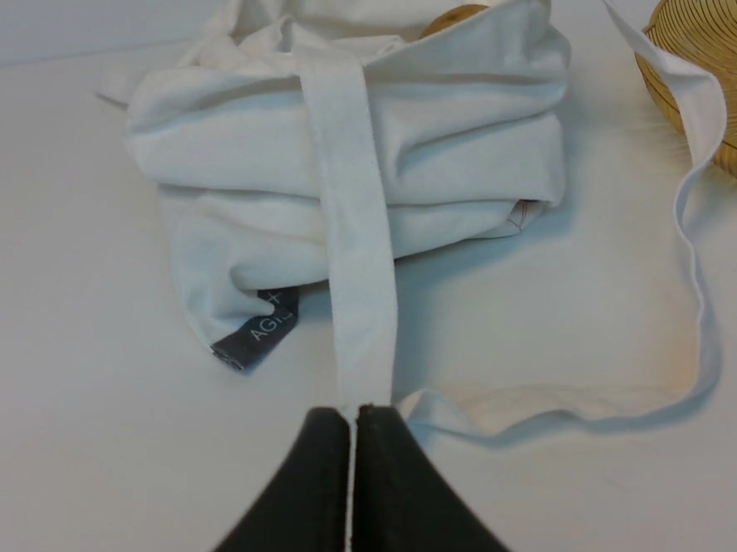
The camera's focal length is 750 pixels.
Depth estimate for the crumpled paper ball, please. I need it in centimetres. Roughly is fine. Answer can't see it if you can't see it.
can't see it
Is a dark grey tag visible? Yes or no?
Yes
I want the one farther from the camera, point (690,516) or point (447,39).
Of point (690,516) and point (447,39), the camera is farther from point (447,39).
